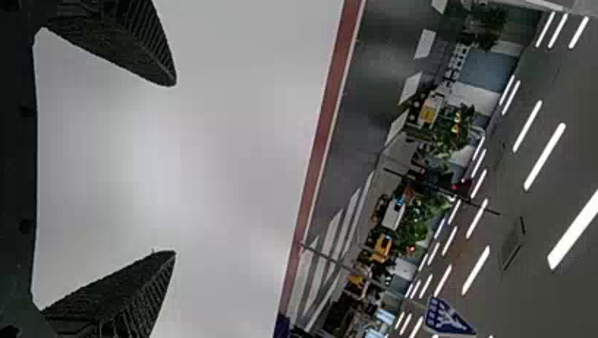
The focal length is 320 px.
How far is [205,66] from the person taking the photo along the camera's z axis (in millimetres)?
301

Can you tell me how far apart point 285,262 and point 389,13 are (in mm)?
3553

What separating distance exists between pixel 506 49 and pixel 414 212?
5887mm

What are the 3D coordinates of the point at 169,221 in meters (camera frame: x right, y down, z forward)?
(-0.138, 0.056, 0.340)

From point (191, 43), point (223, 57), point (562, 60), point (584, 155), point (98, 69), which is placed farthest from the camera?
point (562, 60)

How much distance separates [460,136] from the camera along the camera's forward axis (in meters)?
8.349

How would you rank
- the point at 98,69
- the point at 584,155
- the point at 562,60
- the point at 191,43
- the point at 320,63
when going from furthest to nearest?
the point at 562,60
the point at 584,155
the point at 320,63
the point at 191,43
the point at 98,69

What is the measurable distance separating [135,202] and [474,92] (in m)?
11.451

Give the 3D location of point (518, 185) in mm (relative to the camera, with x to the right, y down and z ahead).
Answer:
(4108, 301, 5839)

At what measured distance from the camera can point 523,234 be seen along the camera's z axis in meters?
4.621

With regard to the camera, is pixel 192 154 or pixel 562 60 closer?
pixel 192 154

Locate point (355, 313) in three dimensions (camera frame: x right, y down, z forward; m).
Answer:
(1.484, 3.812, 8.290)

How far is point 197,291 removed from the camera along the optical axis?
17.59 inches

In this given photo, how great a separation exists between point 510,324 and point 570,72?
4811mm

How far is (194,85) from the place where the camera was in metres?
0.297

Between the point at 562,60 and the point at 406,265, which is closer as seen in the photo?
the point at 562,60

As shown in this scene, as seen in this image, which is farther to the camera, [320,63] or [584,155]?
[584,155]

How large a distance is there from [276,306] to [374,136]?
4.588 m

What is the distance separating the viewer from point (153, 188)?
301 millimetres

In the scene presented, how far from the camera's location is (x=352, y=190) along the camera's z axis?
5117 millimetres

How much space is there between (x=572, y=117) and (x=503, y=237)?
2196 mm

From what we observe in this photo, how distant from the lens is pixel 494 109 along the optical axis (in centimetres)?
979.3

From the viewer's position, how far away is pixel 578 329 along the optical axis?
2780 mm
